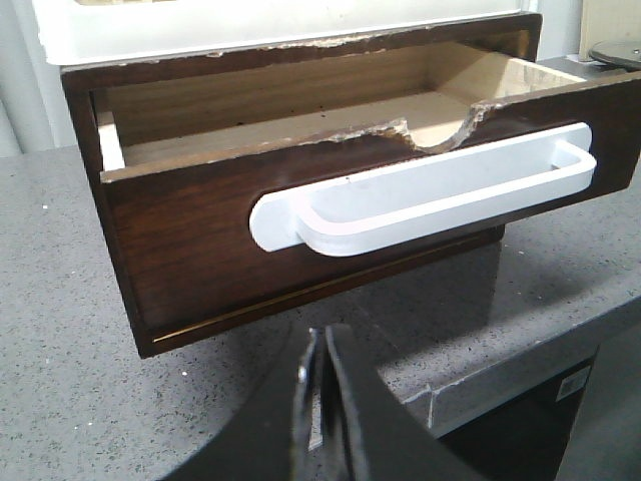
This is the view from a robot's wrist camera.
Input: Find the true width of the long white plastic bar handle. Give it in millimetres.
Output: 37
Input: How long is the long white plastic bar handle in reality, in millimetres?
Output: 180
